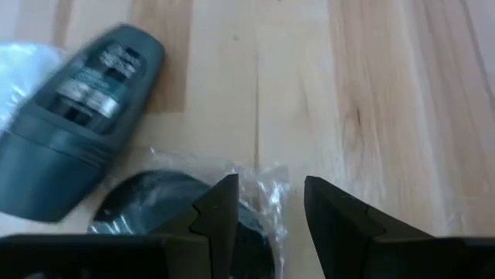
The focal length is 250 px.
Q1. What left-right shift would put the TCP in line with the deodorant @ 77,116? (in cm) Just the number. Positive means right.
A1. -8.7

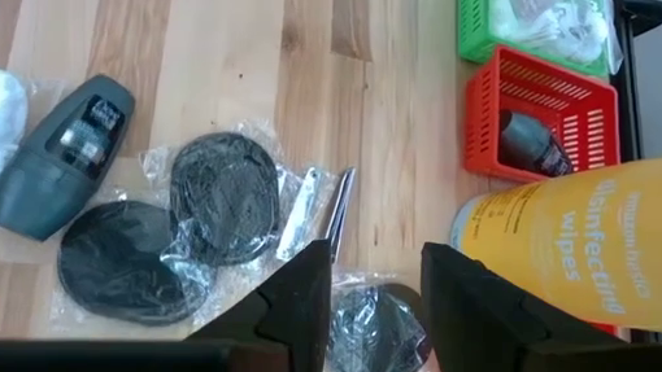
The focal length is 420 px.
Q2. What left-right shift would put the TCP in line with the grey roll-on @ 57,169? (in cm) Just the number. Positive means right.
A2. -16.8

